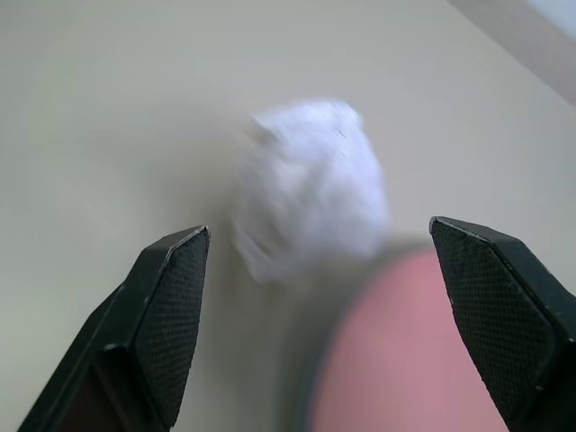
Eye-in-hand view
**What's the camera's distance to the spot at column 179, row 267?
[A] 40 mm
[B] 77 mm**
B

**The spot at column 176, row 368 to the spot at column 174, row 343, how far?**
6 mm

**Does the spot at column 148, row 324 lie beyond 130 mm of the camera?
[A] No
[B] Yes**
A

**Which of the spot at column 131, row 321 and the spot at column 452, row 258 is the camera farther from?
[A] the spot at column 131, row 321
[B] the spot at column 452, row 258**
B

